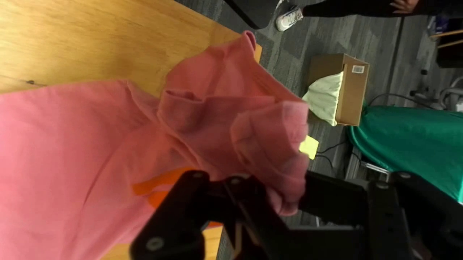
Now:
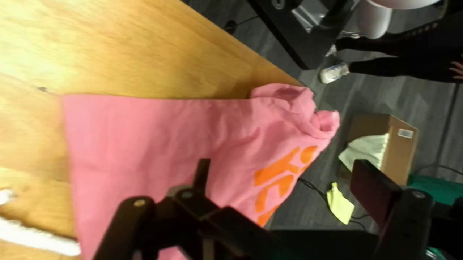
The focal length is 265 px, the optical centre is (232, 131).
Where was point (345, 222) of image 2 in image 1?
[312, 157]
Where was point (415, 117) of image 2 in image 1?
[367, 52]
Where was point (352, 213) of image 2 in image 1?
[318, 149]
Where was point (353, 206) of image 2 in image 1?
[317, 142]
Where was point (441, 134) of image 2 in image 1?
[390, 65]
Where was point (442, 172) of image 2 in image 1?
[392, 99]
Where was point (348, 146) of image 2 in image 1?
[309, 89]
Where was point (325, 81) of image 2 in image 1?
[281, 29]
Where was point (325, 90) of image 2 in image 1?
[283, 37]
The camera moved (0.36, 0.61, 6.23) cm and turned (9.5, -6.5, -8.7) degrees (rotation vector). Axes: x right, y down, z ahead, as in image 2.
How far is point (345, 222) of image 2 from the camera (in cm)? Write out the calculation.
In image 1: (312, 157)
Lens distortion: small
Corrected for the turn = (312, 157) rotated by (-9.5, 6.5, 8.7) degrees = (341, 220)
Shift in x = 341 - 345 = -4 px, too small to triangulate
Depth ~ 170.1 cm
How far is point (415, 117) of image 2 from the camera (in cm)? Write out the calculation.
In image 1: (367, 52)
Lens distortion: small
Corrected for the turn = (367, 52) rotated by (-9.5, 6.5, 8.7) degrees = (410, 118)
Shift in x = 410 - 415 = -5 px, too small to triangulate
Depth ~ 209.6 cm
